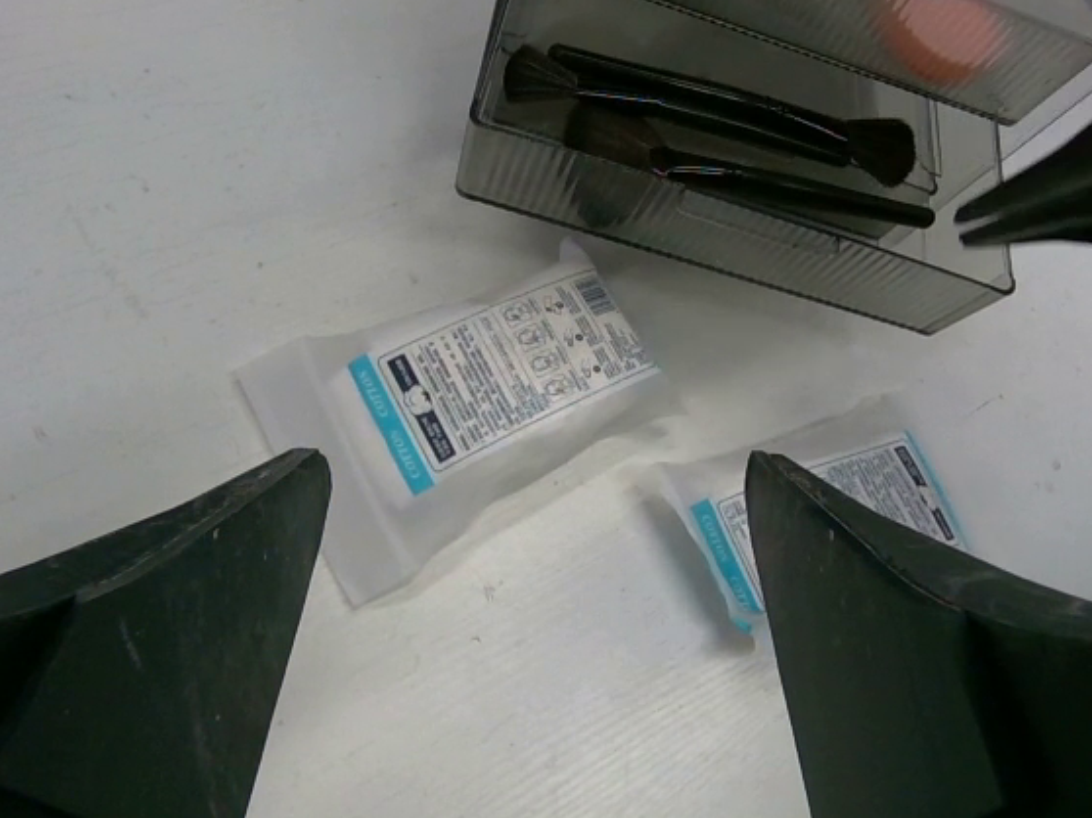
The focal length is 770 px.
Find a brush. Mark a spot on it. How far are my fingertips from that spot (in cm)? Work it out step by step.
Where the fingertips would meet: pixel (533, 469), depth ≈ 14.9 cm
Brush: pixel (877, 145), depth ≈ 37.2 cm
Forward = object depth − fingertip depth = 37.2 − 14.9 = 22.3 cm
Right of the fingertips ≈ 16.0 cm
Down from the fingertips ≈ -13.2 cm
Straight-line distance = √(forward² + right² + down²) = √(22.3² + 16.0² + (-13.2)²) = 30.5 cm
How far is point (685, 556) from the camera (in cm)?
35.3
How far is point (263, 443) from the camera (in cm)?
32.3
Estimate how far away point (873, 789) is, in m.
0.09
